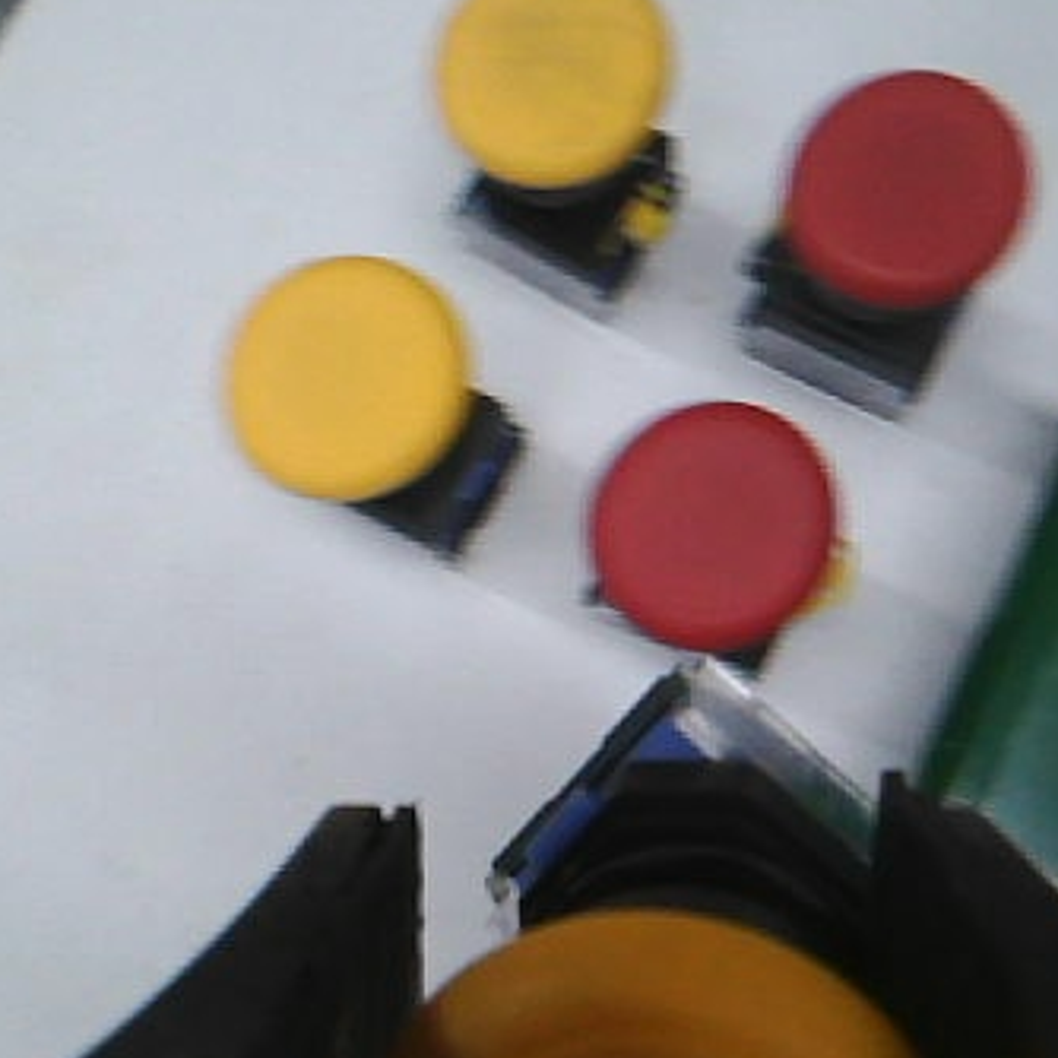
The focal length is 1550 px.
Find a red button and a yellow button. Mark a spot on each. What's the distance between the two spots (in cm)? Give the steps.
Red button: pixel (910, 182), depth ≈ 23.6 cm
Yellow button: pixel (552, 68), depth ≈ 24.0 cm
Gap across the image ≈ 5.8 cm
Depth gap = 24.0 - 23.6 = 0.4 cm
Total distance = sqrt(gap across the image^2 + depth gap^2) = sqrt(5.8^2 + 0.4^2) = 5.8 cm
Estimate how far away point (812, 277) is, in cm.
24.1
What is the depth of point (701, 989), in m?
0.096
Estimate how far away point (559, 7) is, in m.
0.242
